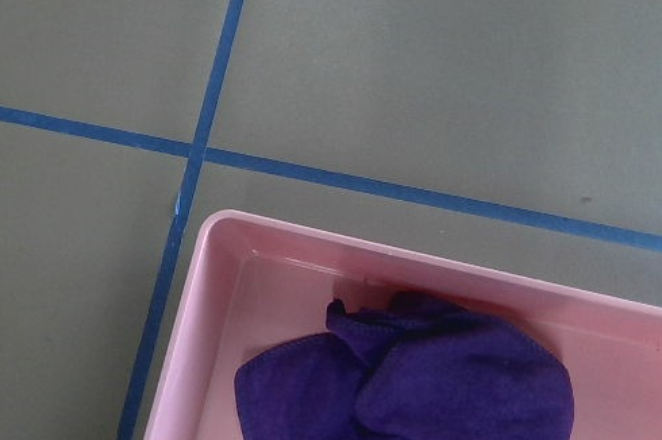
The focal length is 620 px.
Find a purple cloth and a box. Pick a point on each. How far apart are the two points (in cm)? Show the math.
Purple cloth: pixel (424, 397), depth ~ 35.7 cm
Box: pixel (650, 366), depth ~ 38.3 cm
Offset in the image plane ~ 14.5 cm
Depth offset = 38.3 - 35.7 = 2.6 cm
Straight-line distance = sqrt(offset in the image plane**2 + depth offset**2) = sqrt(14.5**2 + 2.6**2) = 14.7 cm
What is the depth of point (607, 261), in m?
0.402
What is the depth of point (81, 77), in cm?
44.0
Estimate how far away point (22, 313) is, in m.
0.404
